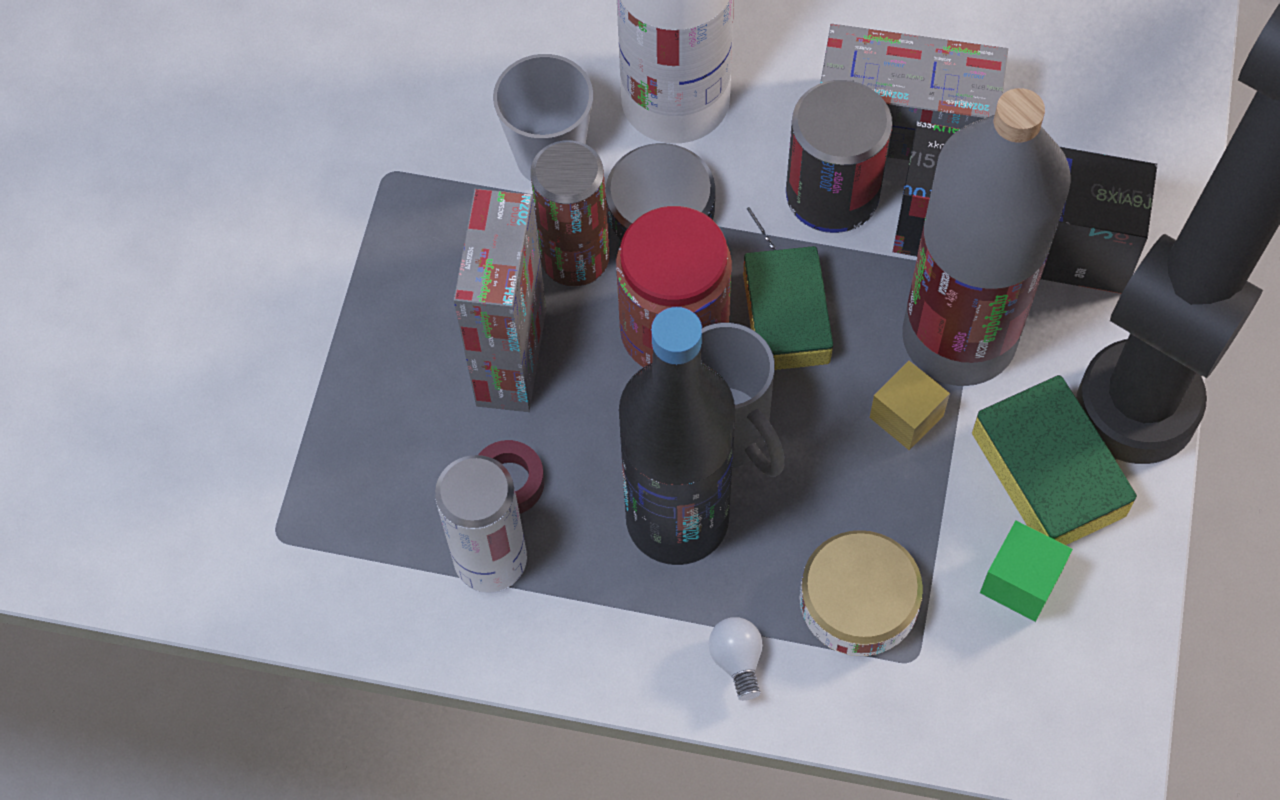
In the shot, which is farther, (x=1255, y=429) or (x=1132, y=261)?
(x=1255, y=429)

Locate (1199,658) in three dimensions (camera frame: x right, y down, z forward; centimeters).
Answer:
(63.9, 29.5, 236.1)

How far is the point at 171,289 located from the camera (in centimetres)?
160.2

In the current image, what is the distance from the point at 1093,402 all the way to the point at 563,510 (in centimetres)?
39.5

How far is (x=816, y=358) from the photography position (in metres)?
1.55

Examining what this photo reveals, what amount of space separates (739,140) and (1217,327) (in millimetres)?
451

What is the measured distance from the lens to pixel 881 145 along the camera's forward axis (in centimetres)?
152.0

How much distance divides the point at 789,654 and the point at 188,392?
19.48 inches

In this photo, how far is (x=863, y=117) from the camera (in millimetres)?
1528

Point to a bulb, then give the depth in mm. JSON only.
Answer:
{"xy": [737, 654], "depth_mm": 1433}

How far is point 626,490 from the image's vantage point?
1432 mm

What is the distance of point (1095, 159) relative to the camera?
5.032 feet

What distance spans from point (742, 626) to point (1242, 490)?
119.7 cm

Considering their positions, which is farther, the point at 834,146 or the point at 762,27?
the point at 762,27

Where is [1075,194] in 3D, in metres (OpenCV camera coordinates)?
(0.321, -0.151, 1.521)

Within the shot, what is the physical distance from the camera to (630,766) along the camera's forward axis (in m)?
2.32

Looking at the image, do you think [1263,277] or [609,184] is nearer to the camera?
[609,184]

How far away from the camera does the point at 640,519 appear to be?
1.44 m

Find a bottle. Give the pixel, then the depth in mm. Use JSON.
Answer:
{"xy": [677, 446], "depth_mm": 1319}
